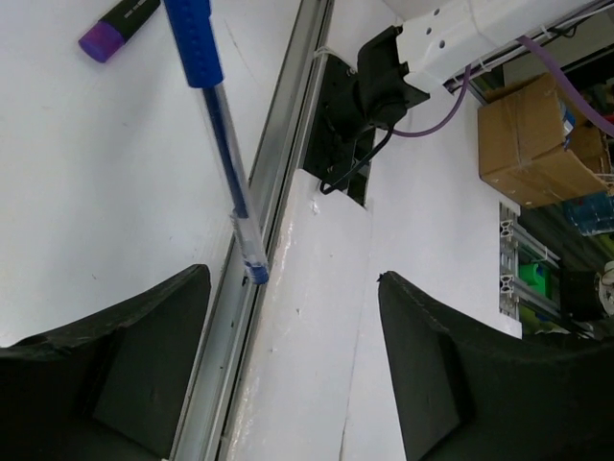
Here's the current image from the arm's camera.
range to the spot at pixel x=56, y=279 = 11.8 in.
depth reading for the spot at pixel x=5, y=193 = 11.5 in.
the spot at pixel x=161, y=200 camera range = 14.4 in.
viewer distance to the spot at pixel x=32, y=19 = 12.8 in.
farther from lens, the spot at pixel x=429, y=125 or the spot at pixel x=236, y=75 = The spot at pixel x=429, y=125.
lens-to-spot at pixel x=571, y=446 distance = 1.8 in.
